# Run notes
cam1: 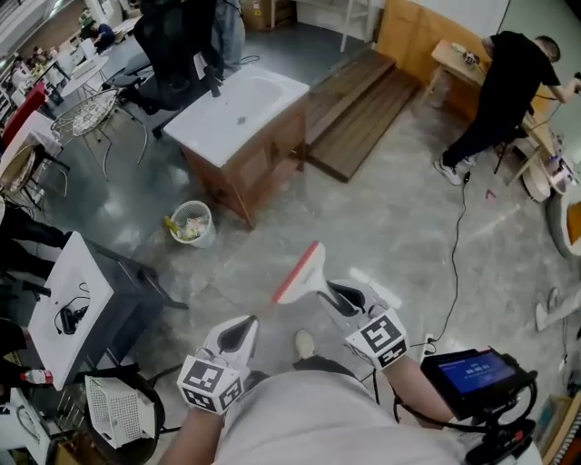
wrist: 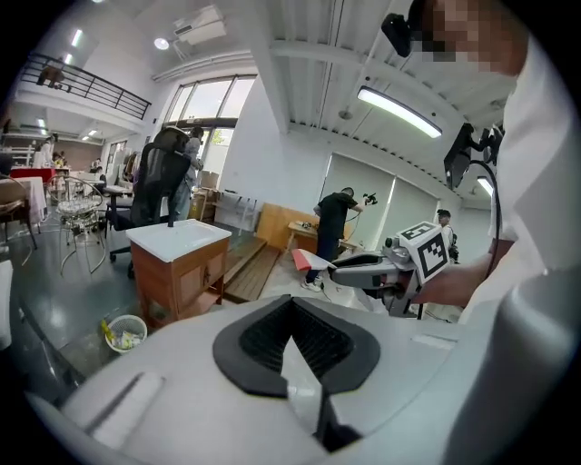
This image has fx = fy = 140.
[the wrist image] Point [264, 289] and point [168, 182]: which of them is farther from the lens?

point [264, 289]

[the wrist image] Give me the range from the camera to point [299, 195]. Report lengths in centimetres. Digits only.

295

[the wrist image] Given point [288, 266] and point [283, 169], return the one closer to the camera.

point [288, 266]

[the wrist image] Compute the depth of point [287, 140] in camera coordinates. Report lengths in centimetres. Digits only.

274

